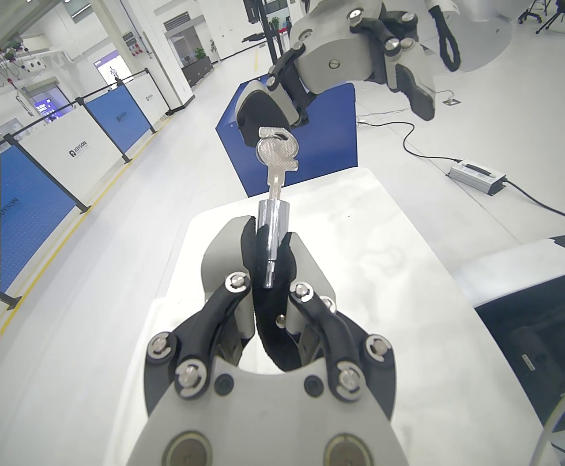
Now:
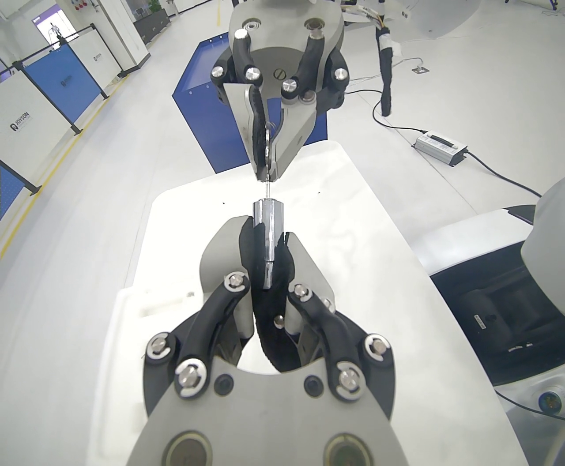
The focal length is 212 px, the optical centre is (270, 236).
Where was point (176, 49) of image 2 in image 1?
[217, 91]
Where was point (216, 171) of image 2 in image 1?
[249, 195]
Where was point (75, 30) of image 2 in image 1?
[131, 73]
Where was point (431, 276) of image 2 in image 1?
[476, 308]
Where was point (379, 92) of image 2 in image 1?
[410, 123]
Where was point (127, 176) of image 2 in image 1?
[167, 200]
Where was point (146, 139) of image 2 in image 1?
[186, 168]
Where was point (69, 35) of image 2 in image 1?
[125, 77]
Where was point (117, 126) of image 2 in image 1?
[162, 157]
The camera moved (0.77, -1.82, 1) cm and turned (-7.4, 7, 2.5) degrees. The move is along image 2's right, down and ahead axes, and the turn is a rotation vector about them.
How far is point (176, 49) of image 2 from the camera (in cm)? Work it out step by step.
Same point in image 1: (217, 91)
Lens distortion: too large to triangulate
Estimated depth ≈ 484.8 cm
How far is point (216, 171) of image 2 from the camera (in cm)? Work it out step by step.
Same point in image 1: (249, 195)
Lens distortion: small
With the camera's turn undone = (249, 195) rotated by (7.4, -7, -2.5) degrees = (219, 166)
Disparity in y = 166 − 171 = -5 px, too small to triangulate
Estimated depth ≈ 73.9 cm
